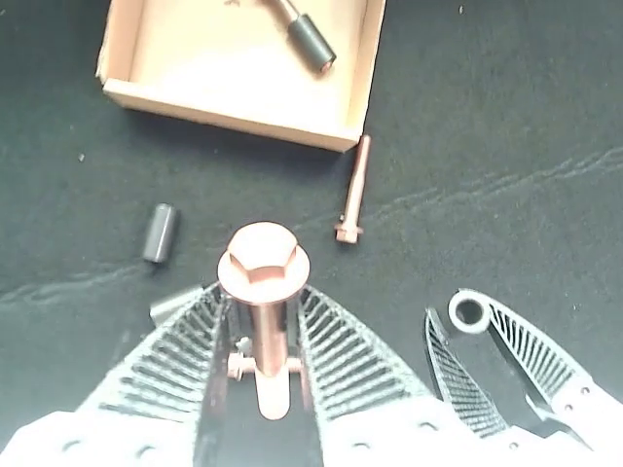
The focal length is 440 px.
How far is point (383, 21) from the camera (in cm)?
36.3
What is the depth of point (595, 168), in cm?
35.2
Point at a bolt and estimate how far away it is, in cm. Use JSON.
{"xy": [264, 266], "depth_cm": 11.0}
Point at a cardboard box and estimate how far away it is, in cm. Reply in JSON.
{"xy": [219, 106], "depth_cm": 30.0}
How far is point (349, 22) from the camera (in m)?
0.354
